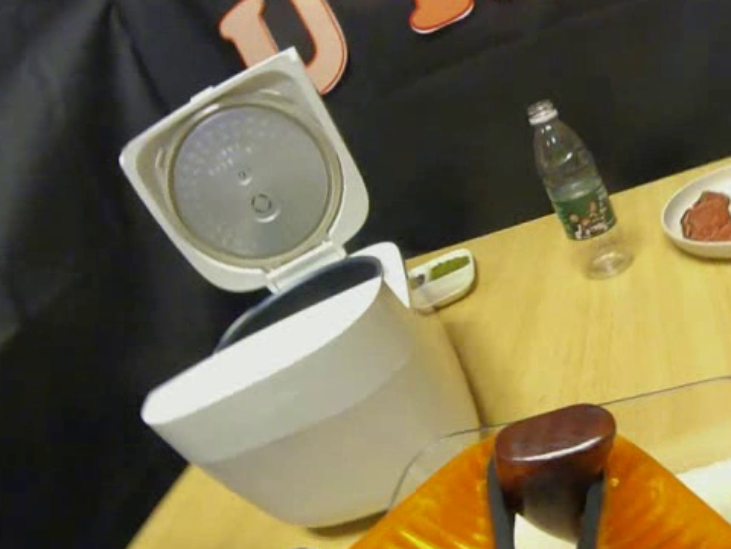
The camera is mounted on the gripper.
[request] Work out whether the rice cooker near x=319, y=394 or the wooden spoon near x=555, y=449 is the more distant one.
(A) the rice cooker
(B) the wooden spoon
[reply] A
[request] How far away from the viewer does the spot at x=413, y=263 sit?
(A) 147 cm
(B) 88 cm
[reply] B
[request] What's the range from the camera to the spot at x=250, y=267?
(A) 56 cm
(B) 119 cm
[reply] A
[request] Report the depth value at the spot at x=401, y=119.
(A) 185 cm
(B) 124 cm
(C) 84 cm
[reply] C
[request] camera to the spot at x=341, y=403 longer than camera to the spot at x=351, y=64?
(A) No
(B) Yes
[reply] A
